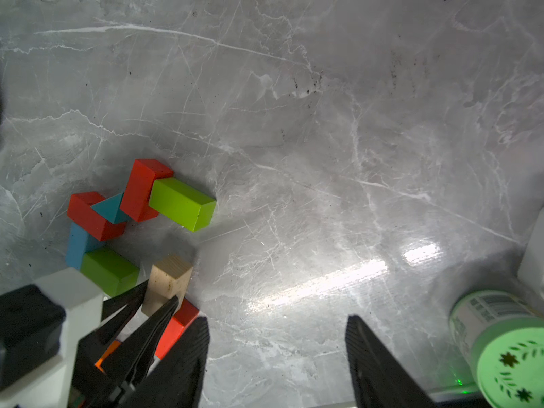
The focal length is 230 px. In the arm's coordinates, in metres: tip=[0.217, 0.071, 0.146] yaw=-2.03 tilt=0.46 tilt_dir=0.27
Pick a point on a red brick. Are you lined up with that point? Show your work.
Red brick: pixel (82, 214)
Spot straight below the gripper: (312, 237)
Gap right in the image ≈ -0.274 m
Gap up in the image ≈ 0.010 m
Image right, in the arm's axes = (cos(yaw), sin(yaw)) = (cos(-2.03), sin(-2.03)) = (-0.443, -0.896)
Image up, in the arm's axes = (-sin(yaw), cos(yaw)) = (0.896, -0.443)
Move = gap right · image right + gap up · image up = -0.274 · (-0.443, -0.896) + 0.010 · (0.896, -0.443) = (0.130, 0.241) m
Target = tip + move = (0.217, 0.071) + (0.130, 0.241) = (0.347, 0.312) m
Length of the move = √(0.130² + 0.241²) = 0.274 m
Lined up (within 0.02 m)? 0.274 ≥ 0.02, so no
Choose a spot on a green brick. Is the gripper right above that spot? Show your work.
Green brick: pixel (186, 206)
Spot straight below the gripper: (312, 237)
Gap right in the image ≈ -0.122 m
Gap up in the image ≈ 0.028 m
Image right, in the arm's axes = (cos(yaw), sin(yaw)) = (cos(-2.03), sin(-2.03)) = (-0.443, -0.896)
Image up, in the arm's axes = (-sin(yaw), cos(yaw)) = (0.896, -0.443)
Move = gap right · image right + gap up · image up = -0.122 · (-0.443, -0.896) + 0.028 · (0.896, -0.443) = (0.079, 0.097) m
Target = tip + move = (0.217, 0.071) + (0.079, 0.097) = (0.296, 0.168) m
Length of the move = √(0.079² + 0.097²) = 0.125 m
Lined up (within 0.02 m)? 0.125 ≥ 0.02, so no
